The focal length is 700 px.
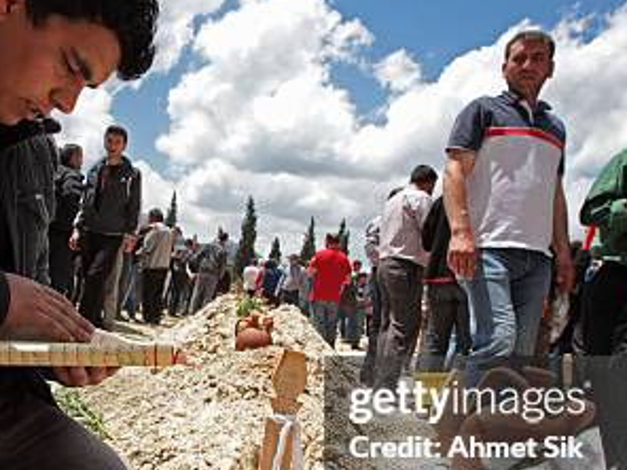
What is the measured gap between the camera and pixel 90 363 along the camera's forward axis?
50.4 inches

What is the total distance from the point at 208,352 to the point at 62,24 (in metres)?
5.70

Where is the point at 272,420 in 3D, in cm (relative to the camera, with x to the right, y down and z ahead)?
(-20, 88, 327)

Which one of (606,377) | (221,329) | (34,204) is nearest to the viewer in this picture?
(34,204)

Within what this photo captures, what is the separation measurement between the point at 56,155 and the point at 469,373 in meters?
2.22

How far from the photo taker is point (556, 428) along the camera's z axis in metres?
2.48

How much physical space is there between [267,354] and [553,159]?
8.24ft

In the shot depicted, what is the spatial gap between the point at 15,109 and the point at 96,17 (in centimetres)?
30

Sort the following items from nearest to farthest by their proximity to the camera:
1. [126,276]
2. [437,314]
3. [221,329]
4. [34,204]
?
[34,204], [437,314], [221,329], [126,276]

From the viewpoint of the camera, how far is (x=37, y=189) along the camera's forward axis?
1.86m

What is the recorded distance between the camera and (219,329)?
7.72m

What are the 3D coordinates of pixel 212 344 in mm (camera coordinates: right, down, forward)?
(-1075, 1159, 7273)

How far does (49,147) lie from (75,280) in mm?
6376

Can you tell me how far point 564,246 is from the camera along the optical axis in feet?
13.3

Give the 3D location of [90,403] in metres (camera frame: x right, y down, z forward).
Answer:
(-1.73, 1.30, 5.14)

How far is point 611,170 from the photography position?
4343mm

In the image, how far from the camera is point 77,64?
1591mm

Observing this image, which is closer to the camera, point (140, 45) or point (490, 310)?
point (140, 45)

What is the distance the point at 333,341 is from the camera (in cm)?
1103

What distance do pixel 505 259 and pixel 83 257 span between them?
4.92 m

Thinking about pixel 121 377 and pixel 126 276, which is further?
pixel 126 276

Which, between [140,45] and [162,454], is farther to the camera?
[162,454]

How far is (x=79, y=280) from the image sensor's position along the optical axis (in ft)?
25.2
